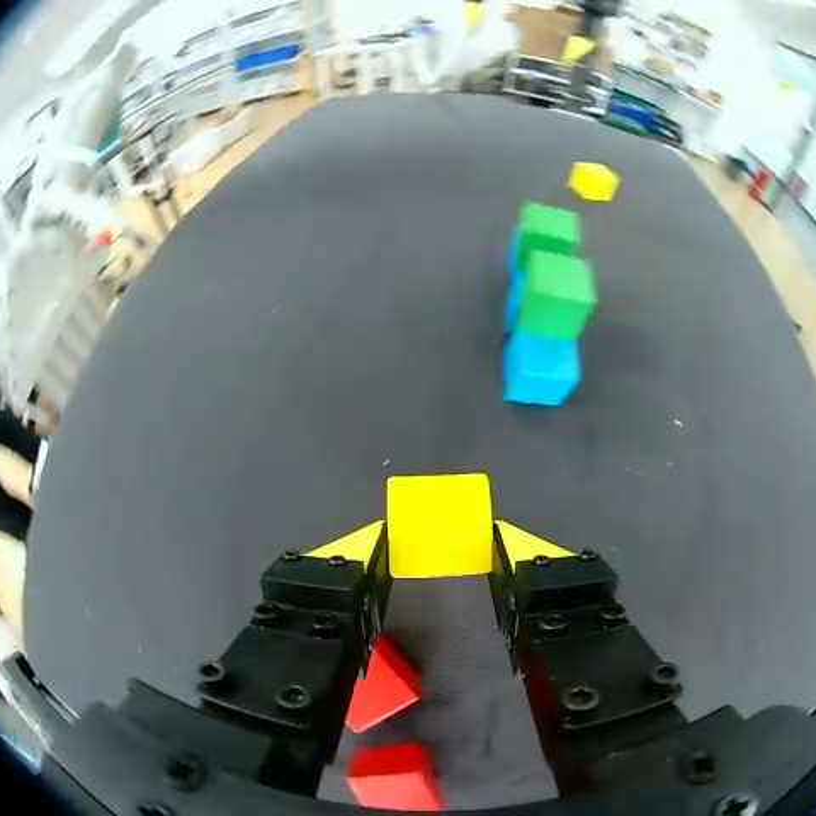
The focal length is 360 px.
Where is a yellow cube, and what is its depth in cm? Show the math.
Position in the image: (436, 514)
Edges: (388, 526), (492, 526)
Apparent span = 492 - 388 = 104 px
Actual span ≈ 3.1 cm
Distance from the camera = focal length × actual span / apparent span = 360 × 3.1 / 104 = 10.7 cm
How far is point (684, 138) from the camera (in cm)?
275.1
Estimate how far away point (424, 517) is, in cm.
10.4
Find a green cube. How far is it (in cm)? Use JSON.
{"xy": [561, 289], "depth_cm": 14.8}
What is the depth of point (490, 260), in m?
0.240
